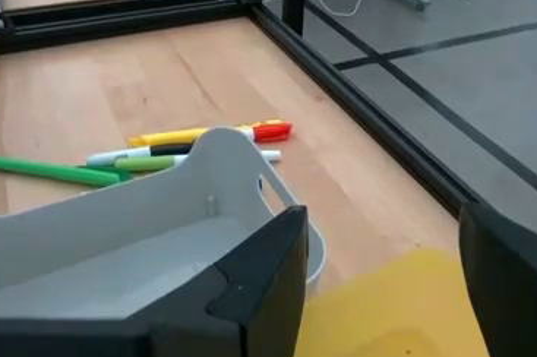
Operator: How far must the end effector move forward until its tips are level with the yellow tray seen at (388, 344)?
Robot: Roughly 5.2 inches.
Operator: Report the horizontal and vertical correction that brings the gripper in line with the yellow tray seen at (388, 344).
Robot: Right 0.9 inches, then down 6.4 inches.
